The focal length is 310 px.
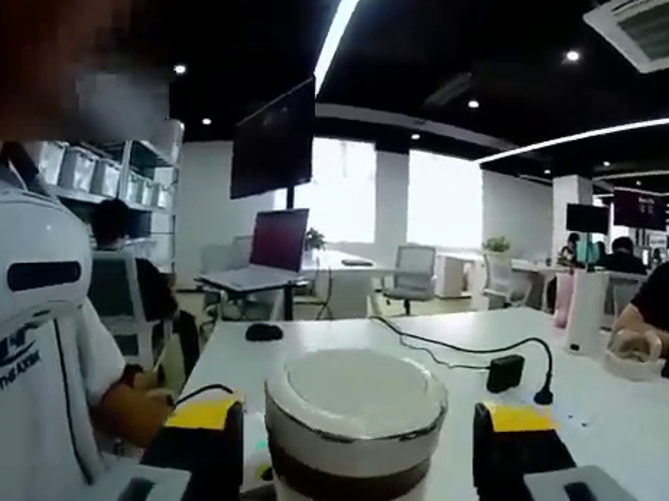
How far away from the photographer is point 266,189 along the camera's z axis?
1063 millimetres

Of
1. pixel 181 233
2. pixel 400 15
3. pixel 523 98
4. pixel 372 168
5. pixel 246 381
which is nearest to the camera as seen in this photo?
pixel 246 381

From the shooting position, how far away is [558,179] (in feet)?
16.210

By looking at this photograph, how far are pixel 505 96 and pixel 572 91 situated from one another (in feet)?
3.118

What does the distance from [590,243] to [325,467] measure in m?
3.993

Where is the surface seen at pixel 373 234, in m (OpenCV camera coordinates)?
(0.641, -0.265, 4.987)

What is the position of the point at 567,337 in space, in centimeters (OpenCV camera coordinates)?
(61.2, 22.2, 60.7)

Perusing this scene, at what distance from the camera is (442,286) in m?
4.582

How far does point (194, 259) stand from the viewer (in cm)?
446.0

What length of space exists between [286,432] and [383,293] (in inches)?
123.78

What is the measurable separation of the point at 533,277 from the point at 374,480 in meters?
3.850

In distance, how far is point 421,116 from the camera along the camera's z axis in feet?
13.550

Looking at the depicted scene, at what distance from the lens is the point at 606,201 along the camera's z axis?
4348mm

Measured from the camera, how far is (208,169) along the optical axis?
4508mm

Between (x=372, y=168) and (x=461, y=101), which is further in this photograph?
(x=372, y=168)

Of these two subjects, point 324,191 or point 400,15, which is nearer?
point 400,15

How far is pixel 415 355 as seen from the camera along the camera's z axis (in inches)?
25.61
